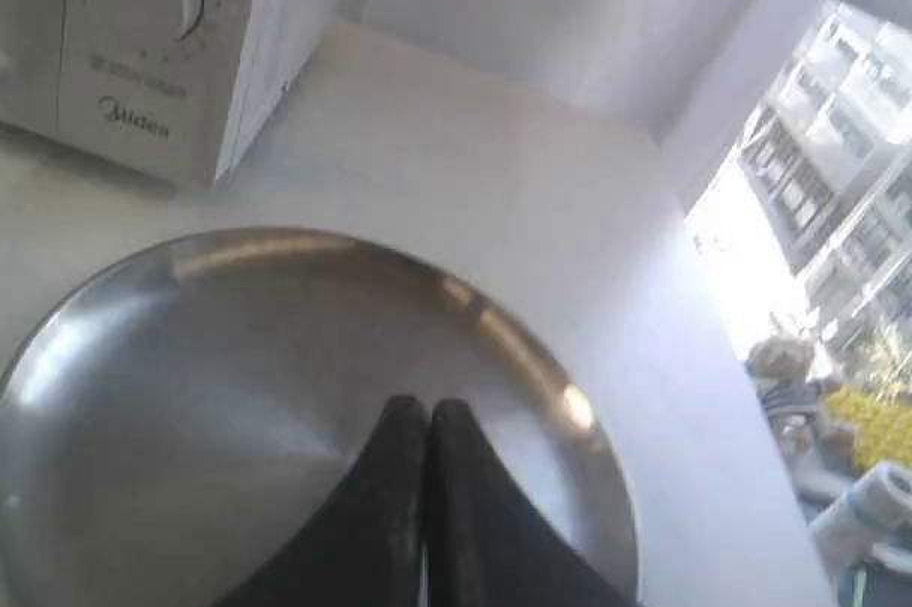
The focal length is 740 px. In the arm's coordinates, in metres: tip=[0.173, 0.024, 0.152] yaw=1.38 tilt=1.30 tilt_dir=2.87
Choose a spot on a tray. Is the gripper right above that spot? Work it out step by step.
Tray: pixel (179, 379)
Going straight down, the gripper lands: below the picture
Offset right in the picture: about -0.059 m
Offset up in the picture: about 0.138 m
Picture right, in the arm's axes = (cos(yaw), sin(yaw)) = (cos(1.38), sin(1.38)) = (0.190, 0.982)
Picture up, in the arm's axes = (-sin(yaw), cos(yaw)) = (-0.982, 0.190)
Move = offset right * picture right + offset up * picture up = -0.059 * (0.190, 0.982) + 0.138 * (-0.982, 0.190) = (-0.147, -0.032) m
New position = tip + move = (0.173, 0.024) + (-0.147, -0.032) = (0.026, -0.008) m
Distance to move = sqrt((-0.147)^2 + (-0.032)^2) = 0.150 m
Lined up (within 0.02 m)? 0.150 >= 0.02, so no
